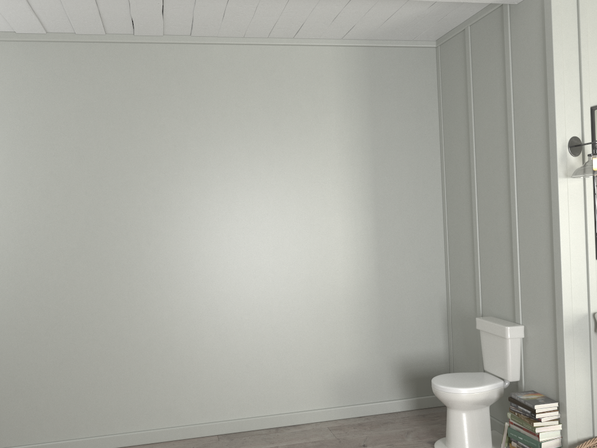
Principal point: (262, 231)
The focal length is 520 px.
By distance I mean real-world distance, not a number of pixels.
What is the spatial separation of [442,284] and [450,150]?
3.34 feet

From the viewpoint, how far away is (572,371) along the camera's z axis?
110 inches

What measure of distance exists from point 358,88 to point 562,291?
1.94 m

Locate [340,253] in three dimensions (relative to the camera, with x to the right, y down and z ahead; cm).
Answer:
(58, 16, 379)

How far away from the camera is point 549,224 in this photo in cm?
287

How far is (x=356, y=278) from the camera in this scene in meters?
3.81

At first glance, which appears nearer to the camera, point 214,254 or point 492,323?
point 492,323

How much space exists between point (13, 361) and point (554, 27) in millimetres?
3790

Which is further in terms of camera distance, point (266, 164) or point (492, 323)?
point (266, 164)

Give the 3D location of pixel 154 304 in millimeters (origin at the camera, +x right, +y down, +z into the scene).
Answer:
(-743, 499, 3536)

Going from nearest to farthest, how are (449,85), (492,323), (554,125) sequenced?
1. (554,125)
2. (492,323)
3. (449,85)

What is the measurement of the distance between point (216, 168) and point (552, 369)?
241 cm

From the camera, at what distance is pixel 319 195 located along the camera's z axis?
12.3 ft

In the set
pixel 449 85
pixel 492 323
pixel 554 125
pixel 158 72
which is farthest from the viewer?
pixel 449 85

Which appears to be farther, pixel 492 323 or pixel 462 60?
pixel 462 60

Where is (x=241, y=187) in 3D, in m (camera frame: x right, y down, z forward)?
(-0.15, -0.31, 3.64)

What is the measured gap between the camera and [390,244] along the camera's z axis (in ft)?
12.7

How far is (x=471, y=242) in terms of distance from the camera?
11.8ft

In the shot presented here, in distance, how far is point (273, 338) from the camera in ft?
12.1

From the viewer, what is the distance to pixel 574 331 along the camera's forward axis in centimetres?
282

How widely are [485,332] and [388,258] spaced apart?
2.83ft

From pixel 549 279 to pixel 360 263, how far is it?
1.28m

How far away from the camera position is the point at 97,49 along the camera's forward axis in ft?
11.3
